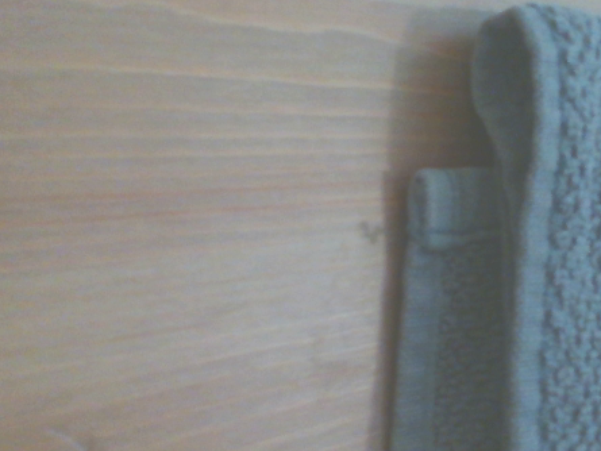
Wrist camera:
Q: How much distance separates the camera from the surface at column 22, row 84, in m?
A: The depth is 0.127 meters.
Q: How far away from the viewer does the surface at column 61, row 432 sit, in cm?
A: Looks like 12.8 centimeters.
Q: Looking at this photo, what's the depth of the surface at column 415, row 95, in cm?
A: It's about 16.9 centimeters away.
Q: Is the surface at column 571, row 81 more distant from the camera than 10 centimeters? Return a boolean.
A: true
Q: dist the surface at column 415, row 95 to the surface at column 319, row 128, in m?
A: 0.026 meters or so.
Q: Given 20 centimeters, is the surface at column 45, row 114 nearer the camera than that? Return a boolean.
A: true
